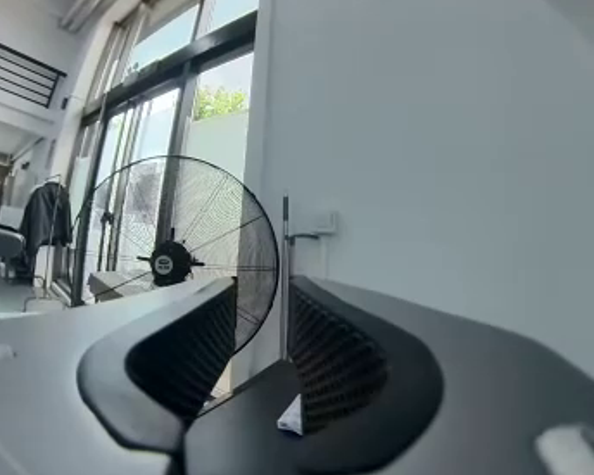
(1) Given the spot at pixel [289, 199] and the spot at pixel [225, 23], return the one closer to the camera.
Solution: It looks like the spot at pixel [289, 199] is nearer.
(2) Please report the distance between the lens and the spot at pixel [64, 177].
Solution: Depth: 9.0 ft.
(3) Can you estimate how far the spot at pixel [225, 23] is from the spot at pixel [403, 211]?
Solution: Just about 6.8 ft.
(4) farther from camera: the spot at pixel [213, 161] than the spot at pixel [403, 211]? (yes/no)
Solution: yes
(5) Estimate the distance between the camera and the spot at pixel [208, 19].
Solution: I'd estimate 5.6 ft.
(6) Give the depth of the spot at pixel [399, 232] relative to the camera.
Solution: I'd say 2.8 ft.
